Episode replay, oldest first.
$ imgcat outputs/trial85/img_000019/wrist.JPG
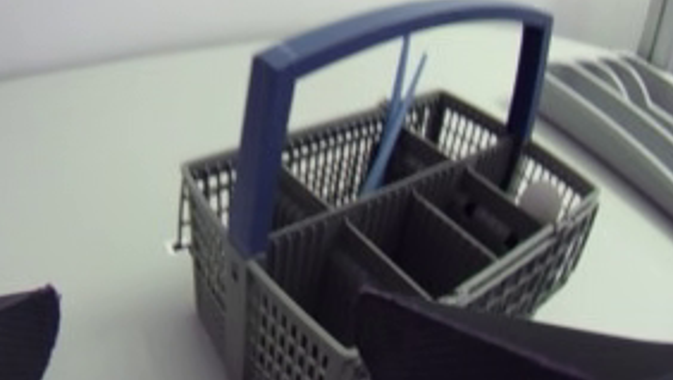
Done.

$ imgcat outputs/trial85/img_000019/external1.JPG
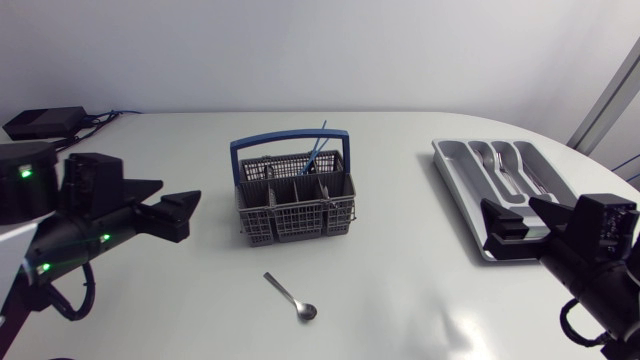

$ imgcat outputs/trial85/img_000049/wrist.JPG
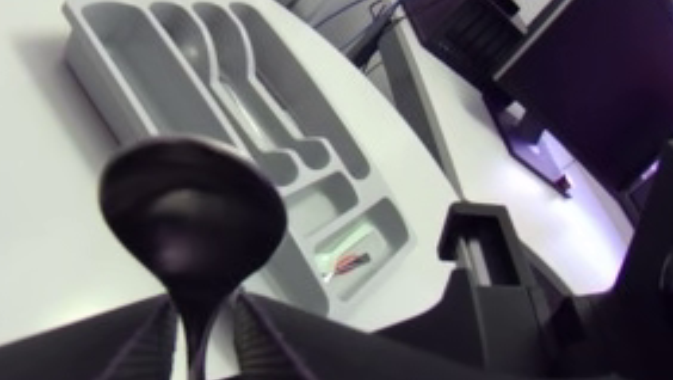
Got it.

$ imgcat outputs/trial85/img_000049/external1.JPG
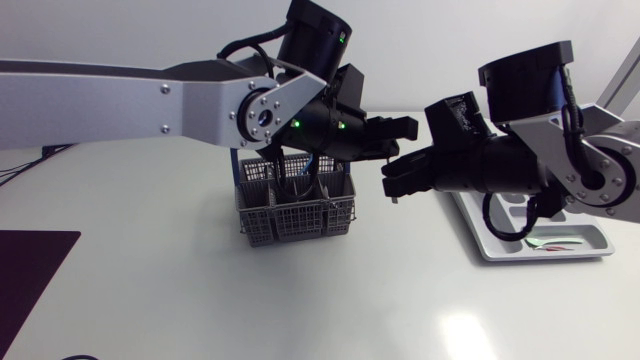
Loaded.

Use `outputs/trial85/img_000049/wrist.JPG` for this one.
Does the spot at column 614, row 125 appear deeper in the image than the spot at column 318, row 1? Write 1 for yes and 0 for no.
1
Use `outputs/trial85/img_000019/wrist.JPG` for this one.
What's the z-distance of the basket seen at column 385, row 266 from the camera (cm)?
The range from the camera to the basket seen at column 385, row 266 is 27.5 cm.
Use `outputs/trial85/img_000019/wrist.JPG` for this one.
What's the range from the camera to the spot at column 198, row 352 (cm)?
The spot at column 198, row 352 appears at a camera distance of 32.8 cm.
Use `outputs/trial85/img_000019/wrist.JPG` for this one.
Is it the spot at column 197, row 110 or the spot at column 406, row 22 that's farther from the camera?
From the camera's viewpoint, the farther of the spot at column 197, row 110 and the spot at column 406, row 22 is the spot at column 197, row 110.
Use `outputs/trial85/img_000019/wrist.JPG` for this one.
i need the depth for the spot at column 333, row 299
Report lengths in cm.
The photo places the spot at column 333, row 299 at a depth of 29.7 cm.
